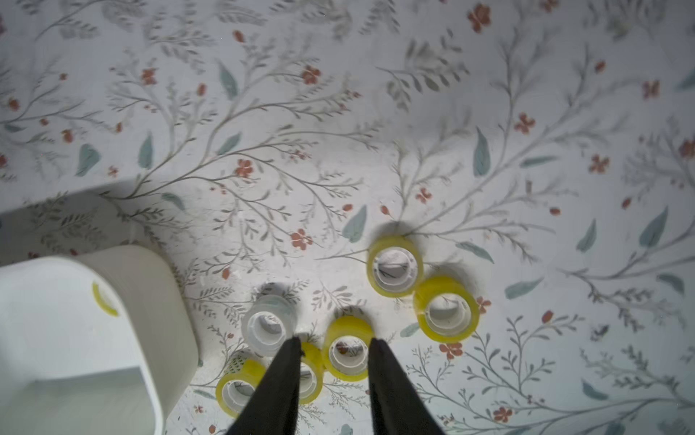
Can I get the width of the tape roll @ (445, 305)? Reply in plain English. About 4.8 centimetres.
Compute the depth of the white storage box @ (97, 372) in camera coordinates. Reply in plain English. The white storage box @ (97, 372) sits about 26.3 centimetres away.
